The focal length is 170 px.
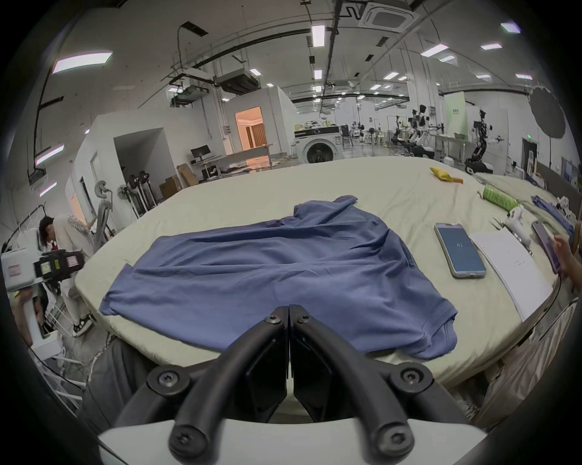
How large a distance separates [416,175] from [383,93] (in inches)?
321.84

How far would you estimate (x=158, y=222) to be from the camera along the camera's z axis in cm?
65.1

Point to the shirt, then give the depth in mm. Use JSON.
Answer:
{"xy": [267, 267], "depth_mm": 272}

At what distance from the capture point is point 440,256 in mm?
224

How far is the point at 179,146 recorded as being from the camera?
15.211ft

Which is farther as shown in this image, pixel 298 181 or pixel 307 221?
pixel 298 181

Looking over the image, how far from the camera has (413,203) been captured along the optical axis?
1.264 ft

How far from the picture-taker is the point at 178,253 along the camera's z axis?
1.199ft

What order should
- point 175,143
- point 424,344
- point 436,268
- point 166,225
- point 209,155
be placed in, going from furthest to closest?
point 209,155 > point 175,143 > point 166,225 > point 436,268 > point 424,344

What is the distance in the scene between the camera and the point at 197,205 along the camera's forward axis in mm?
720

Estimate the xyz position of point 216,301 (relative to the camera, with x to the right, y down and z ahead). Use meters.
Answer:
(-0.115, 0.105, 0.235)

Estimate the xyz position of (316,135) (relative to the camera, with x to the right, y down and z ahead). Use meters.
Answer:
(0.325, -1.232, 1.944)

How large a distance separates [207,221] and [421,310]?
1.958 ft

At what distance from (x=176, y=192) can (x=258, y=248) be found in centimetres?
591.8

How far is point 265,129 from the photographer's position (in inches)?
242.51

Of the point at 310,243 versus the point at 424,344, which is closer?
the point at 424,344

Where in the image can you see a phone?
(459, 252)

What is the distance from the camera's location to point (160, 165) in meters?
4.494

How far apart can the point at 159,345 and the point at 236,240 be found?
26.4cm
